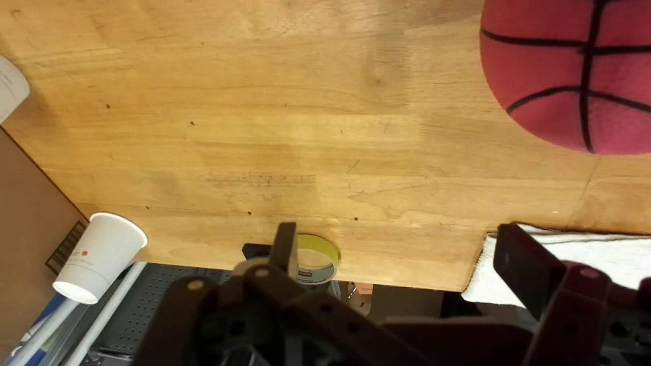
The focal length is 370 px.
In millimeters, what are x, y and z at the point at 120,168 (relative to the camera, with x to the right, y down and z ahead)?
(-258, -21, 466)

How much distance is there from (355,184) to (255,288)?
1.005ft

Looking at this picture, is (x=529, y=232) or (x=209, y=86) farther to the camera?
(x=529, y=232)

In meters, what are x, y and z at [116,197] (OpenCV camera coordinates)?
(-0.290, 0.017, 0.514)

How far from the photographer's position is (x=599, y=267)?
1.363 feet

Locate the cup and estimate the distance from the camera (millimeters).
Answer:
(11, 89), 373 millimeters

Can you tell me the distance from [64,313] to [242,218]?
877 millimetres

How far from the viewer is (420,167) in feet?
1.221

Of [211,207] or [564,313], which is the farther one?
[211,207]

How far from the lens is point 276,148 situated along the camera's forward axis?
391mm

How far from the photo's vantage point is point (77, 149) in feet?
1.494

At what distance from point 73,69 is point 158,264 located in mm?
1060

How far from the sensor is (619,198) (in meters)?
0.353

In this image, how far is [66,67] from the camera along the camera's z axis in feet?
1.204

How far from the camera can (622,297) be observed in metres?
0.113

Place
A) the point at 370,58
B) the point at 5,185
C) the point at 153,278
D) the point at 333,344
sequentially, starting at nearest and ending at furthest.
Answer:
the point at 333,344 → the point at 370,58 → the point at 5,185 → the point at 153,278

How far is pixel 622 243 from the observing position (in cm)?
38.2

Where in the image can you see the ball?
(569,75)

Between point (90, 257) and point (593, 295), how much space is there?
570 mm
